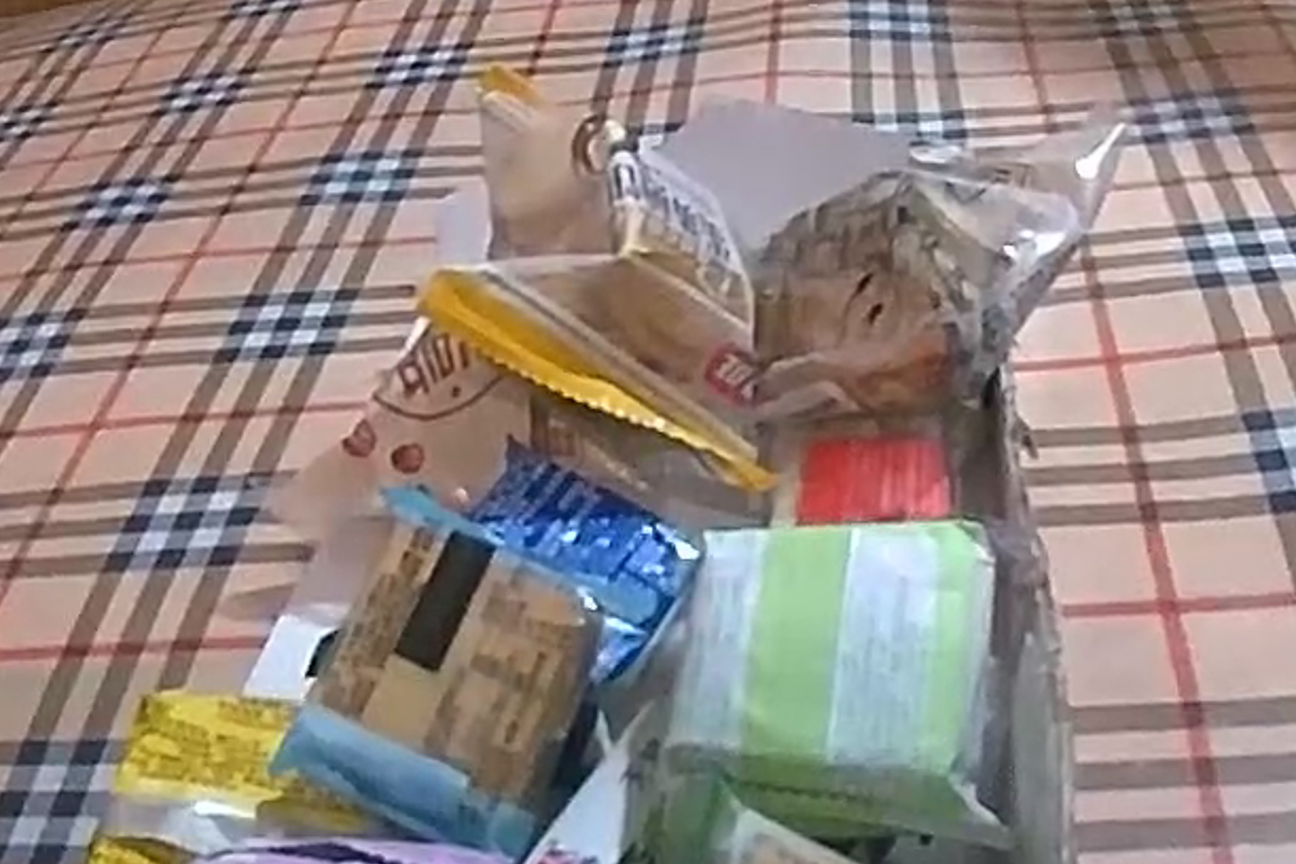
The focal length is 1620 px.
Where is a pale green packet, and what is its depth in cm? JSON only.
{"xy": [835, 659], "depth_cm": 26.7}
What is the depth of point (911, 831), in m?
0.257
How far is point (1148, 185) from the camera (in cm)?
51.2
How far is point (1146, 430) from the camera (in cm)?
41.5
